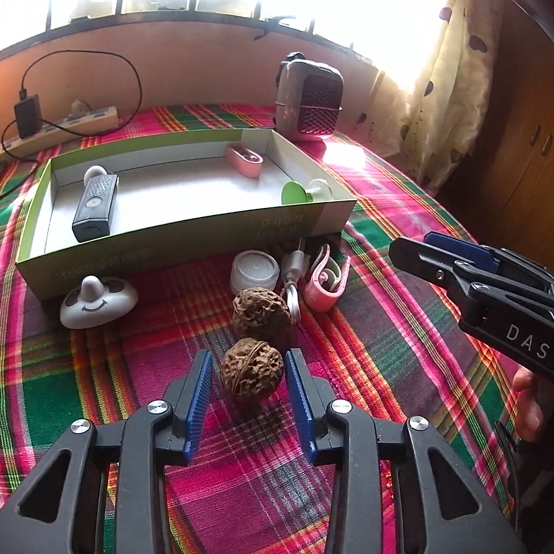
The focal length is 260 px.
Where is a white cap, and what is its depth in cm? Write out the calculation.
Position in the image: (253, 268)
Edge pixels: (230, 273), (278, 268)
Span in the image = sqrt((278 - 230)^2 + (273 - 268)^2) = 48 px
Actual span ≈ 2.7 cm
Distance from the camera = focal length * actual span / span in the image = 260 * 2.7 / 48 = 14.6 cm
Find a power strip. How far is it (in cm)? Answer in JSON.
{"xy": [102, 120], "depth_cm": 29.0}
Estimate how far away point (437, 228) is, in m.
0.27
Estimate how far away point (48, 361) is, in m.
0.11
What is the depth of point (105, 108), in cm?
31.9
